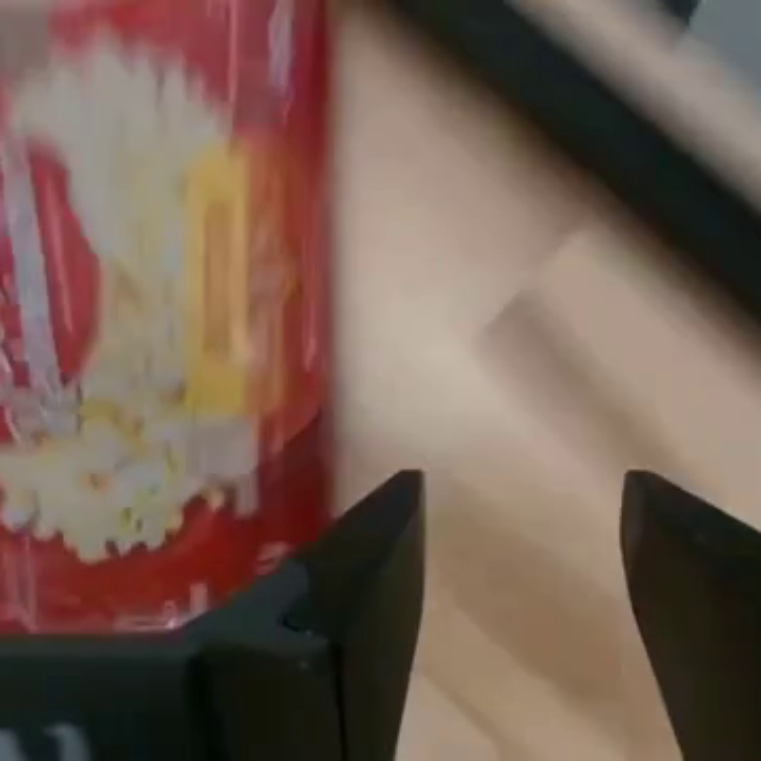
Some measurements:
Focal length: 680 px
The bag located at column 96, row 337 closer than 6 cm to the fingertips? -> nope
